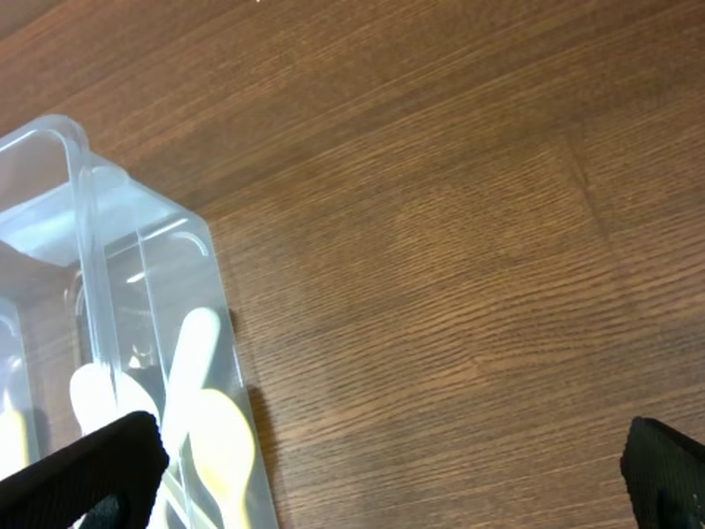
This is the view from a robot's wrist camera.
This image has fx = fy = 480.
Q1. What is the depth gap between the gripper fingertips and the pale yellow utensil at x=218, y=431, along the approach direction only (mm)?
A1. 107 mm

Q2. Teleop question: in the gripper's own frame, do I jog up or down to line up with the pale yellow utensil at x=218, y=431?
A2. down

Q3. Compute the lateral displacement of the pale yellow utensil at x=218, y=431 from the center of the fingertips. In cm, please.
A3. 8.7 cm to the left

